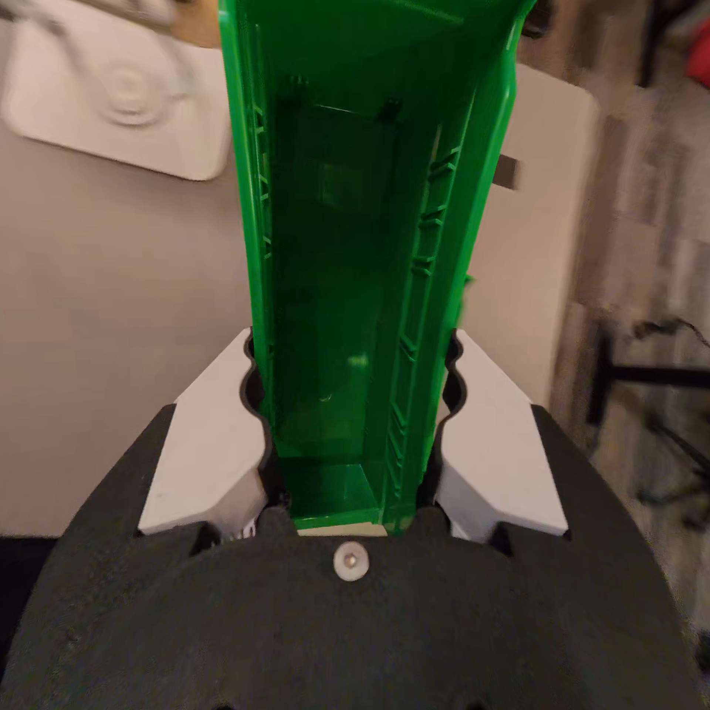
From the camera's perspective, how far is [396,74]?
0.492ft

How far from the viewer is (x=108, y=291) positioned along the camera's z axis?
0.360 m

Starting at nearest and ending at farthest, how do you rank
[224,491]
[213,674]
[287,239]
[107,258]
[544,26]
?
[213,674] < [224,491] < [287,239] < [107,258] < [544,26]

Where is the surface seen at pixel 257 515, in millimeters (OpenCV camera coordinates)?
(-23, 38, 71)

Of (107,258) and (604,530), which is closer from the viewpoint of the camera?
(604,530)

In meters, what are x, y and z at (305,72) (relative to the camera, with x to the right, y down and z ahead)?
(-0.025, -0.143, 0.151)

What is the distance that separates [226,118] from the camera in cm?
37.9

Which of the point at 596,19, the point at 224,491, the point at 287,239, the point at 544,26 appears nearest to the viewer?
the point at 224,491

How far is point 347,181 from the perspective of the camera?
0.621 ft

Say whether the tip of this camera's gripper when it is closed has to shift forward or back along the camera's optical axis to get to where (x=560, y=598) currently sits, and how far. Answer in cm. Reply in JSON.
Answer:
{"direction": "back", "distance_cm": 10.5}

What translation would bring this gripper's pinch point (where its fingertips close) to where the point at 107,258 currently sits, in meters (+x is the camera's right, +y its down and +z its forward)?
(-0.299, -0.102, 0.207)

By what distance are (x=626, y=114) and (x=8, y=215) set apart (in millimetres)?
2444

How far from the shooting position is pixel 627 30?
154.4 centimetres

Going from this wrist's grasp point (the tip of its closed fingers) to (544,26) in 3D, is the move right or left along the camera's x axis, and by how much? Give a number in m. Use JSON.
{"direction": "right", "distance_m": 0.895}

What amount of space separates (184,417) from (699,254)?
2.623 metres

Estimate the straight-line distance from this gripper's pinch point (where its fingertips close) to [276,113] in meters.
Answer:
0.131

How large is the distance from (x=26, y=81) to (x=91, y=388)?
1.162ft

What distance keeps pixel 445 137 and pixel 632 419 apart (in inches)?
83.74

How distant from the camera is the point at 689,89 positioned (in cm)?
163.9

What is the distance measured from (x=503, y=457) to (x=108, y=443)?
0.450 meters

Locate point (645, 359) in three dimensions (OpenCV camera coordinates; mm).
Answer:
(1582, 27, 1625)

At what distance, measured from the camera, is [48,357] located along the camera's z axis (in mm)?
348

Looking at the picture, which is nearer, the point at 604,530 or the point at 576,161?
the point at 604,530

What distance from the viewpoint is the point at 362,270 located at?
0.207 m

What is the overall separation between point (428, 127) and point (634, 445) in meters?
2.177

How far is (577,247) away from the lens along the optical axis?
1515 millimetres

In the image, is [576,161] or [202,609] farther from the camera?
[576,161]
